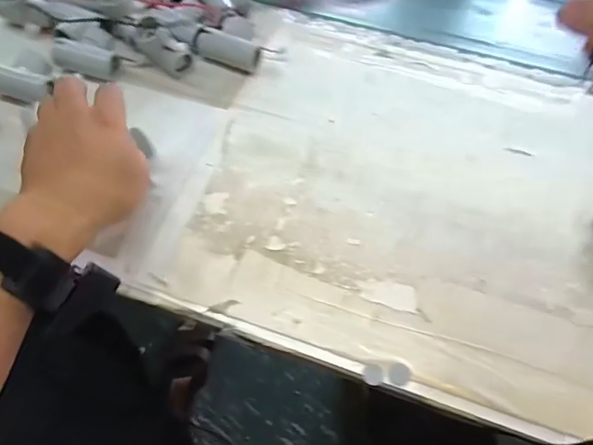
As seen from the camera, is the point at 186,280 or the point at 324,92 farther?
the point at 324,92

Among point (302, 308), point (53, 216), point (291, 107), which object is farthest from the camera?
point (291, 107)

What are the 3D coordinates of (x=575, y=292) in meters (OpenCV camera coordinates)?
(0.253, 0.063, 0.413)

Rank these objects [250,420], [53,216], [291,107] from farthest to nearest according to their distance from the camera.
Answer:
[250,420] → [291,107] → [53,216]

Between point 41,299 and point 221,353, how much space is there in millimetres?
801

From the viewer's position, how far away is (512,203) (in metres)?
0.461

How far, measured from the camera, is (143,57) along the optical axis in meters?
0.558

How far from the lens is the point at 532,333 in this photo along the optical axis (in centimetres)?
39.7

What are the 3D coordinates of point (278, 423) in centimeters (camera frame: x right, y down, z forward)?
(-4.3, 46.9, 104.6)

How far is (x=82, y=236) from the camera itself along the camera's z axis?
32.4cm

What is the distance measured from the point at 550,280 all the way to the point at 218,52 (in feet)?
1.431

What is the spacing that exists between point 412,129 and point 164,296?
32.8 cm

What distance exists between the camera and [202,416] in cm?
103.1

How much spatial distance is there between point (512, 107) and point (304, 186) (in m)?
0.269

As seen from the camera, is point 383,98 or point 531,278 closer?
point 531,278

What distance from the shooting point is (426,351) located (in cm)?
38.0

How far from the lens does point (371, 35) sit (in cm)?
60.4

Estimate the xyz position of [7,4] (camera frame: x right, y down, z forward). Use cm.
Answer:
(-36.2, -27.3, 55.1)

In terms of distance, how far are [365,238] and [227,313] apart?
0.150m

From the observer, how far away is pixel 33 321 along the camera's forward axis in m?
0.324

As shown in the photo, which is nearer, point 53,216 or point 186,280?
point 53,216

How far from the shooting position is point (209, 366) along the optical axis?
106.5 centimetres

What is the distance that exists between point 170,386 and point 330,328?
0.779m
